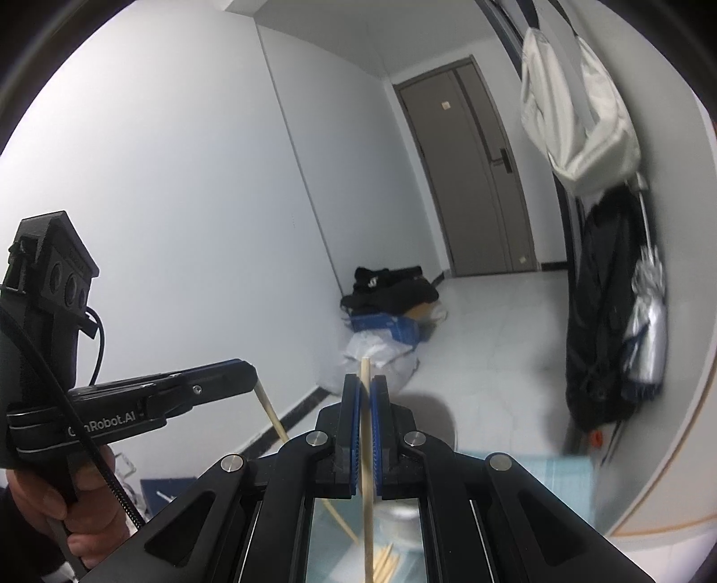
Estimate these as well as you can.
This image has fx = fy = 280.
Question: Calculate the distance from the spot at (377,123) to the spot at (154,447). (Unit: metres) A rough figure will do.
Answer: about 2.6 metres

Question: Calculate the distance from the spot at (459,242) to the spot at (427,485). (Unit: metres) A rough figure will do.
Answer: about 2.7 metres

Question: Calculate the distance from the spot at (542,167) to the spot at (544,466). (Unit: metres) A rough figure will do.
Answer: about 2.3 metres

Question: Tell me the distance from the viewpoint to the spot at (377,123). (Unit: metres) A rough figure will do.
Answer: about 1.9 metres

Question: From the camera's point of view, which is nearer: the spot at (427,485) or the spot at (290,167)?
Answer: the spot at (427,485)

